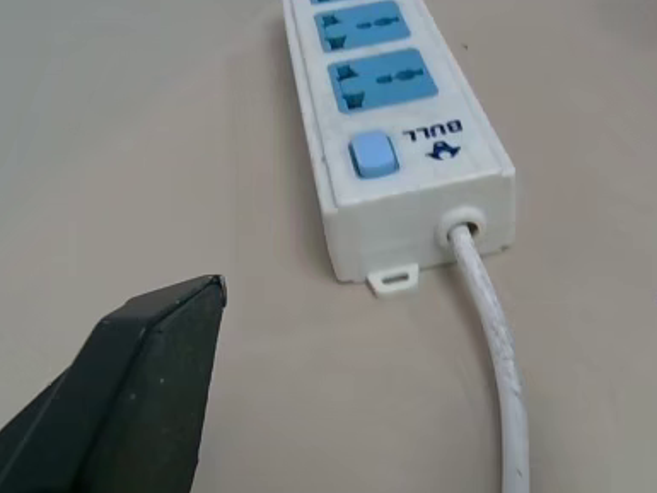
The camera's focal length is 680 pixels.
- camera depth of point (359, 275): 20.5 centimeters
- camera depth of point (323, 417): 17.9 centimeters
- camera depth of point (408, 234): 19.4 centimeters
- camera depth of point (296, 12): 26.5 centimeters
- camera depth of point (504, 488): 15.0 centimeters
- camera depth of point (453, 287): 20.2 centimeters
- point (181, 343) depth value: 8.5 centimeters
